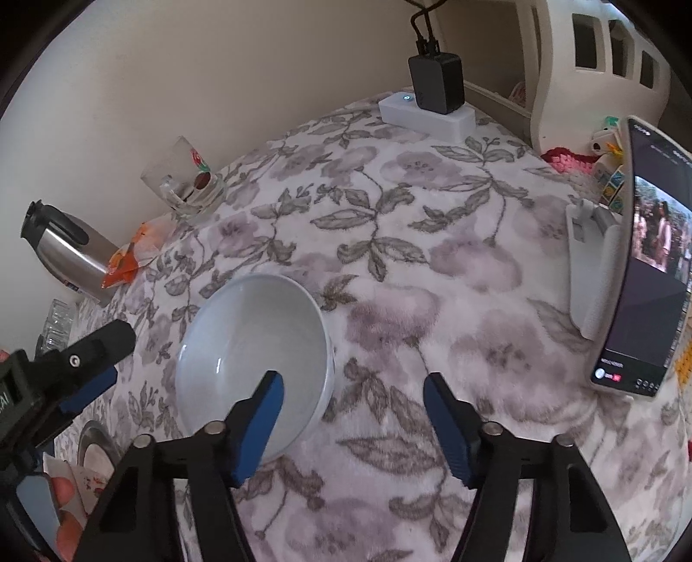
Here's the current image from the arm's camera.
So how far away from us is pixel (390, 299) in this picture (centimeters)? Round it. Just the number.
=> 18
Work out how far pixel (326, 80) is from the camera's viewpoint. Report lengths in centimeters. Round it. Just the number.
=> 32
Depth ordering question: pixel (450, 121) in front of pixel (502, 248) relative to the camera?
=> Nope.
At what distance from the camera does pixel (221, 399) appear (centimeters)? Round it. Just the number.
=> 16
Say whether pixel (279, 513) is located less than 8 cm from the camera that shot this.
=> Nope.
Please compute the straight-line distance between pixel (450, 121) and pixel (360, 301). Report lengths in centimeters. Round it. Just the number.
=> 21
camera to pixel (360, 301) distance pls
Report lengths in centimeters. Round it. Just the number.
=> 18
